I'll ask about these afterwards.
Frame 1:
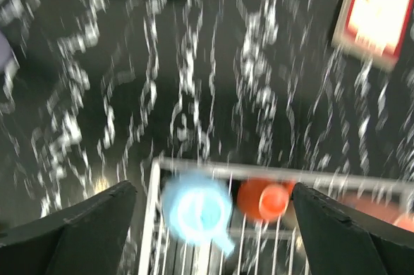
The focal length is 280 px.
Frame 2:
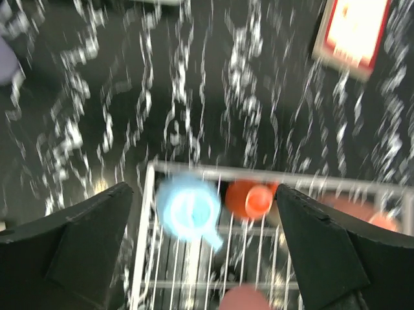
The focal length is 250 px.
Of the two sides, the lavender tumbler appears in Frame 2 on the left.
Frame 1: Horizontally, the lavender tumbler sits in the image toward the left.
